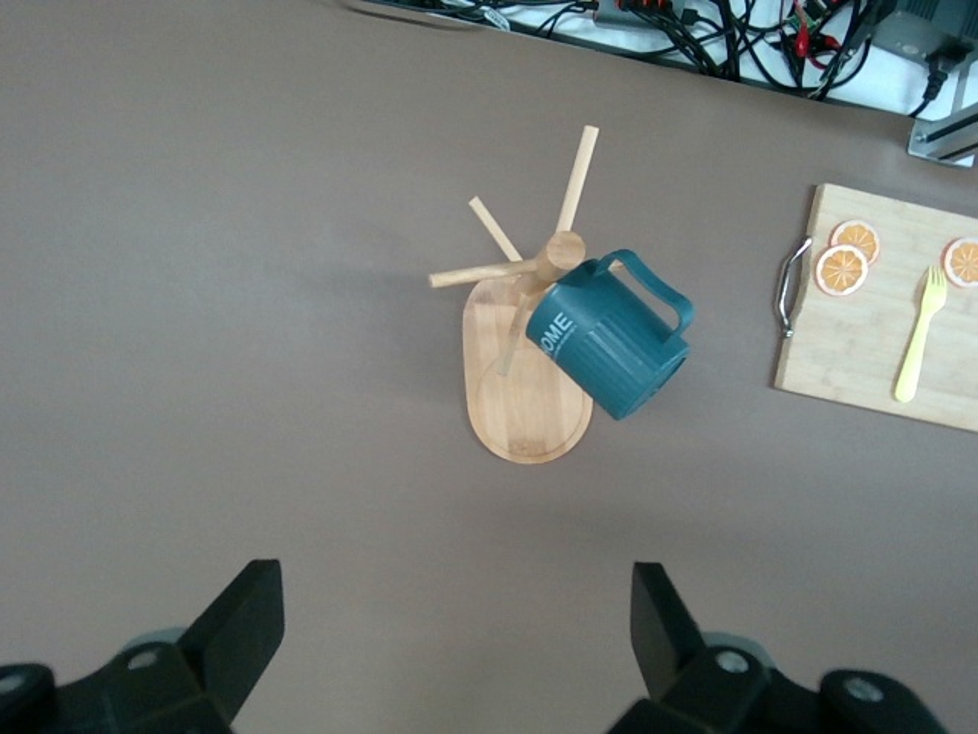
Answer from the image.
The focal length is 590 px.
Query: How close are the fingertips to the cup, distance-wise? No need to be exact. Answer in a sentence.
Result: The cup is 276 millimetres away.
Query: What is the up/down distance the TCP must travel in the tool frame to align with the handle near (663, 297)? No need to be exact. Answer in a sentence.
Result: It's 92 millimetres up.
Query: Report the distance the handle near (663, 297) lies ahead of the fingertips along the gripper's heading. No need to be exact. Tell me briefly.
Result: 241 millimetres ahead.
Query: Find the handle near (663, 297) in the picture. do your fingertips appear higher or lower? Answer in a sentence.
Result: In the picture, the fingertips appear lower than the handle near (663, 297).
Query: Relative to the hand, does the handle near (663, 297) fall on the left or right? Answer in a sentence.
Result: I'd say right.
